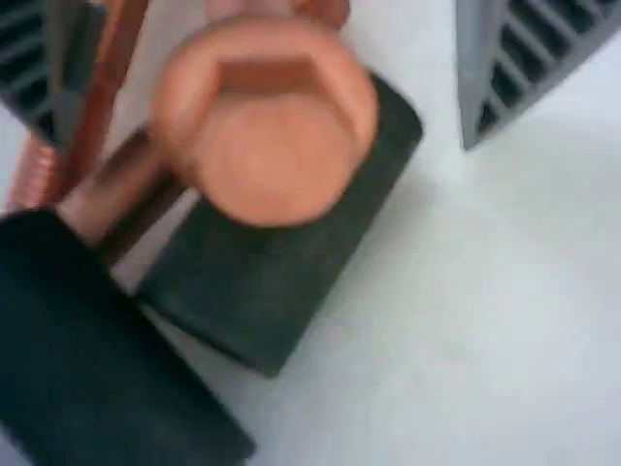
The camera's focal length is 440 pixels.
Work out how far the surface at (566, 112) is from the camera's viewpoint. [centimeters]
I'd say 14.2 cm.
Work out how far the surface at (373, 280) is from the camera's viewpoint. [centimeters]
I'd say 14.9 cm.
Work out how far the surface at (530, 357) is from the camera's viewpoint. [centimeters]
I'd say 17.3 cm.
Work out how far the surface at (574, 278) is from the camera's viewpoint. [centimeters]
I'd say 16.4 cm.
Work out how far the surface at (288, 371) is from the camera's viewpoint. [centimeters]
I'd say 15.2 cm.
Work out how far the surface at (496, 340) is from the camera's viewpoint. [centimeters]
I'd say 16.7 cm.
